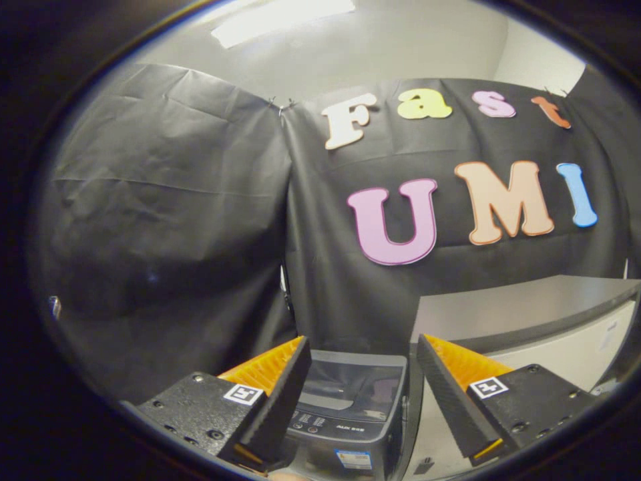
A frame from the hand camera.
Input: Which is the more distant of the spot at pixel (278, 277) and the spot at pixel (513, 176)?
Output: The spot at pixel (278, 277).
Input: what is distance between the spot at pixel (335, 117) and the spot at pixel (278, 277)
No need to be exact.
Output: 711 mm.
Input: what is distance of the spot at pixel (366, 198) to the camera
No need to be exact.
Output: 651 mm.
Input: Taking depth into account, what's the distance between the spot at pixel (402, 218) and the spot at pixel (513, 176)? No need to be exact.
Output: 391 mm.
